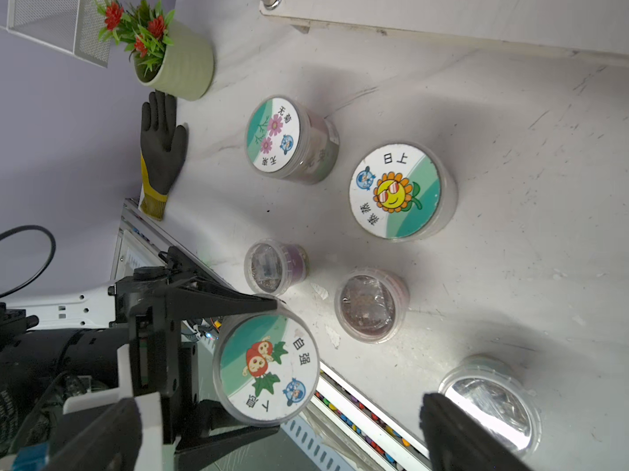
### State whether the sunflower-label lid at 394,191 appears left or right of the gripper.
Right

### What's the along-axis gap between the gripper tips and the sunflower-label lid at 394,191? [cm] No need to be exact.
Around 18 cm

